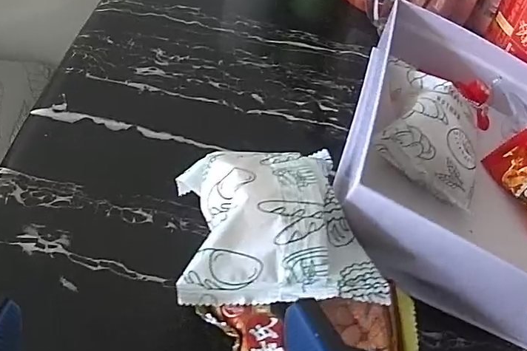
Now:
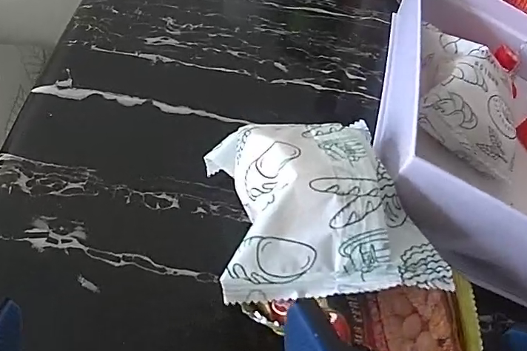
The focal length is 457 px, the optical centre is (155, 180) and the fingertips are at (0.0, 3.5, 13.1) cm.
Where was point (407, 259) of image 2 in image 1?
[346, 275]
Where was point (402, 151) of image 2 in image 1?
[350, 179]
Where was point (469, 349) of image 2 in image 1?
out of view
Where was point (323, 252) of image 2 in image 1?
[268, 264]
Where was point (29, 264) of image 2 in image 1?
[19, 266]
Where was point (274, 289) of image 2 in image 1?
[225, 294]
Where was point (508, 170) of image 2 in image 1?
[466, 198]
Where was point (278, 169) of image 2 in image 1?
[234, 191]
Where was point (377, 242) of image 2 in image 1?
[317, 258]
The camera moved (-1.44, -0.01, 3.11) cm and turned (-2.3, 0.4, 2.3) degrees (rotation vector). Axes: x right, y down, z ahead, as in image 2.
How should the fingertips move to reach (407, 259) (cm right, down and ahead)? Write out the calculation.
Same point in image 1: (346, 275)
Lens distortion: too large to triangulate
Depth by eye ≈ 15.9 cm
Right of the camera ≈ 10.0 cm
Down from the camera ≈ 3.2 cm
From the fingertips = (right, down, depth) − fingertips = (10.0, 3.2, 15.9) − (0.0, 3.5, 13.1) = (10.0, -0.3, 2.8) cm
Between the fingers? no
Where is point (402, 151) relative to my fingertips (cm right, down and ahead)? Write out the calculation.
Same point in image 1: (350, 179)
Lens distortion: too large to triangulate
Depth by eye ≈ 18.5 cm
Right of the camera ≈ 11.2 cm
Down from the camera ≈ -1.3 cm
From the fingertips = (right, down, depth) − fingertips = (11.2, -1.3, 18.5) − (0.0, 3.5, 13.1) = (11.2, -4.8, 5.4) cm
Between the fingers? no
